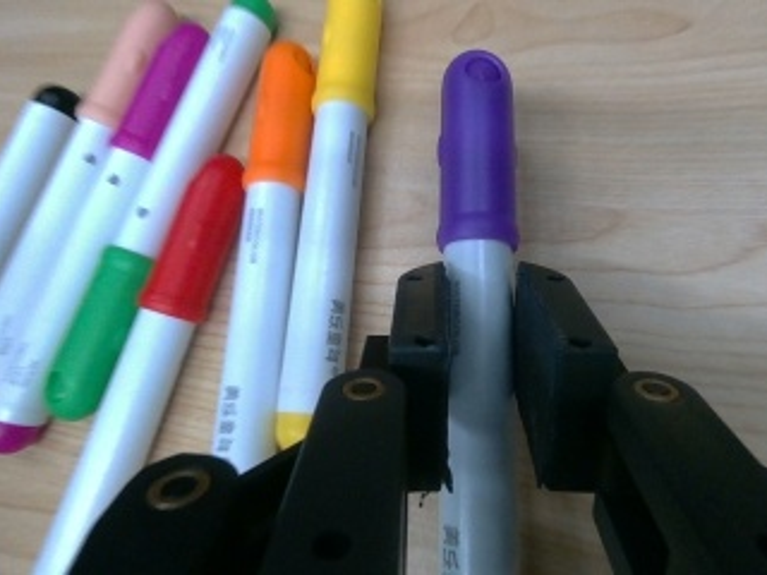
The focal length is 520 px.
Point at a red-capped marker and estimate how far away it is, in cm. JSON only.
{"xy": [176, 293], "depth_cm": 13.4}
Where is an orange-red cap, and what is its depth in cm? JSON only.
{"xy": [281, 125], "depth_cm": 14.0}
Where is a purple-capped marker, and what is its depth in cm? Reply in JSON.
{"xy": [15, 413], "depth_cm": 13.8}
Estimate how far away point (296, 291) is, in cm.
12.7
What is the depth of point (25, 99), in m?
0.189
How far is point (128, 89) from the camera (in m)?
0.159
